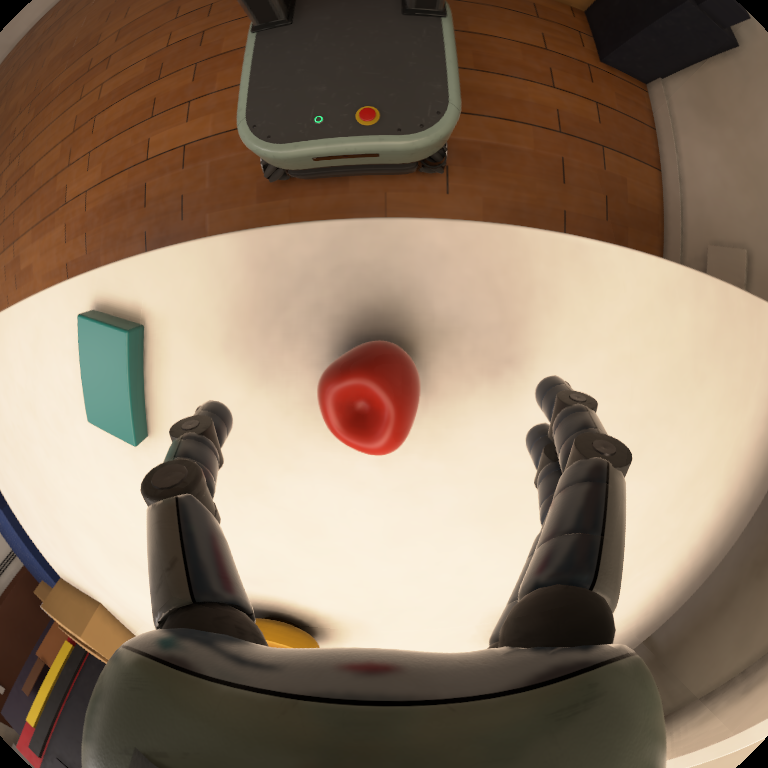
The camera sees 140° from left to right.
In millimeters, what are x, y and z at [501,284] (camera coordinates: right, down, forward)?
(62, -53, 153)

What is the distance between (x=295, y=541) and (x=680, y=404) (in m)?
0.341

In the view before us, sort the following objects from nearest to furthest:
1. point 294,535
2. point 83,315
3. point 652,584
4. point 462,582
point 83,315 < point 294,535 < point 462,582 < point 652,584

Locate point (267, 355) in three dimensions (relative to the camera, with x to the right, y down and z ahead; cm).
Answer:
(-6.6, -1.6, 16.9)

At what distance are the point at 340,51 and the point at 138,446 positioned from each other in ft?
2.578

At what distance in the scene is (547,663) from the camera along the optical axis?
0.023m

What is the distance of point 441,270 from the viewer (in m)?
0.151

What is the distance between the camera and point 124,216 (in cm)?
72.7

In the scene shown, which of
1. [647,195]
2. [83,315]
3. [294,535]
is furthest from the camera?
[647,195]

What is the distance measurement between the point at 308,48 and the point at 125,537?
92.9 centimetres

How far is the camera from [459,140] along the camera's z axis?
0.675 meters

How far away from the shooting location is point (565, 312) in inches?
6.17

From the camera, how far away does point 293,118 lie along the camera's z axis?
0.458m

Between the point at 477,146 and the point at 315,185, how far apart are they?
0.471 meters

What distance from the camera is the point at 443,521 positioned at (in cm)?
21.5

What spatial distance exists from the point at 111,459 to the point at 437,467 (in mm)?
286

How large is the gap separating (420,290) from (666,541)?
43.8 centimetres

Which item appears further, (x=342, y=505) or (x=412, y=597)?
(x=412, y=597)

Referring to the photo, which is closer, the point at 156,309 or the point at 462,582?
the point at 156,309

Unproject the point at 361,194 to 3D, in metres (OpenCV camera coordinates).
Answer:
(-0.061, -0.515, 0.745)

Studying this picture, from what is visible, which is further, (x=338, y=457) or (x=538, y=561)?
(x=338, y=457)

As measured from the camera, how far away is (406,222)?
142 millimetres

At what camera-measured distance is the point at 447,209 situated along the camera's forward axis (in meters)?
0.757
